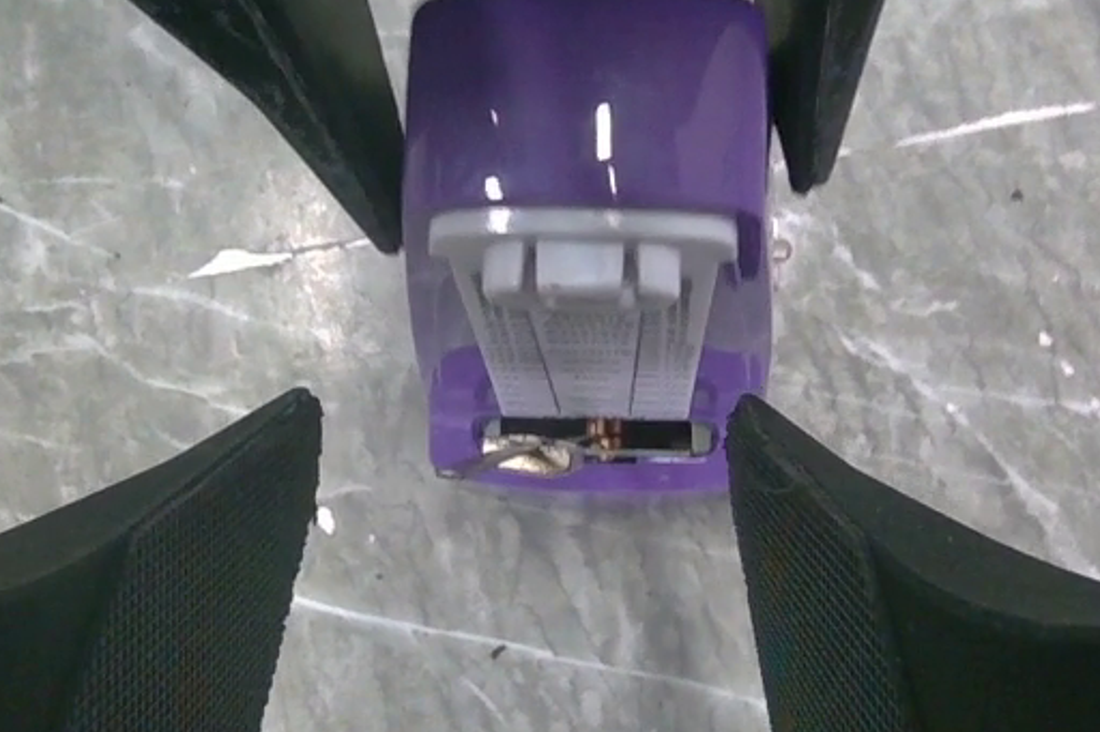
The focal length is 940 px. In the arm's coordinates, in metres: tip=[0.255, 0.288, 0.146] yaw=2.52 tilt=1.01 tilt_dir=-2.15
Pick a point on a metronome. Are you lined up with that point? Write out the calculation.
Metronome: pixel (583, 132)
Spot straight below the gripper: (518, 415)
Gap right in the picture ≈ 0.013 m
Gap up in the picture ≈ 0.028 m
Picture right, in the arm's axes = (cos(yaw), sin(yaw)) = (cos(2.52), sin(2.52)) = (-0.813, 0.582)
Picture up, in the arm's axes = (-sin(yaw), cos(yaw)) = (-0.582, -0.813)
Move = gap right × picture right + gap up × picture up = 0.013 × (-0.813, 0.582) + 0.028 × (-0.582, -0.813) = (-0.027, -0.015) m
New position = tip + move = (0.255, 0.288) + (-0.027, -0.015) = (0.228, 0.273) m
Length of the move = √((-0.027)² + (-0.015)²) = 0.031 m
Lined up (within 0.02 m)? 0.031 ≥ 0.02, so no
